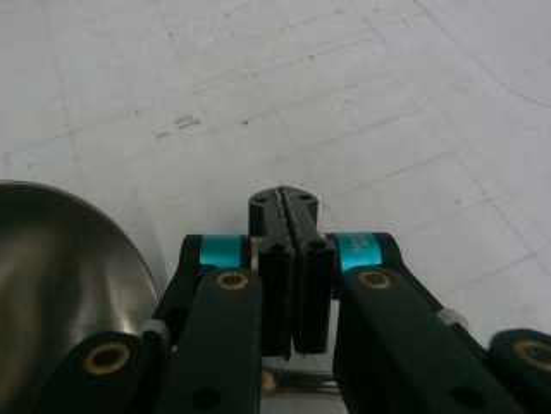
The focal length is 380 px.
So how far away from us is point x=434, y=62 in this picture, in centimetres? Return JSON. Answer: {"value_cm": 14.7}
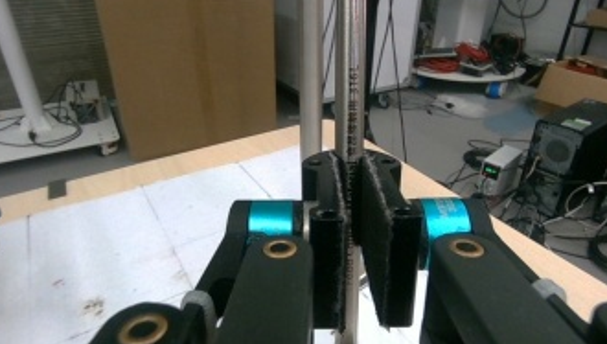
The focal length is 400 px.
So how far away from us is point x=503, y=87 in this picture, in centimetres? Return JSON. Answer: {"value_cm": 265.5}
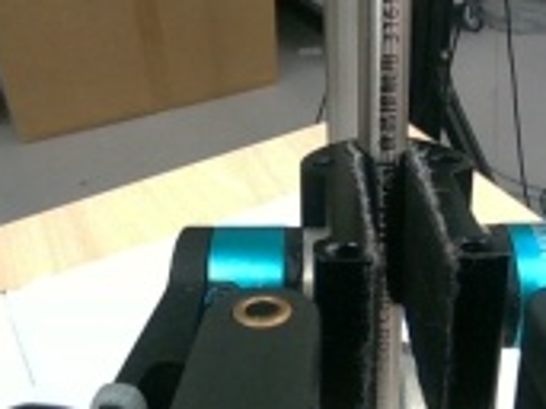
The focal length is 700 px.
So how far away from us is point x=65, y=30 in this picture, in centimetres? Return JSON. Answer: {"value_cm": 169.4}
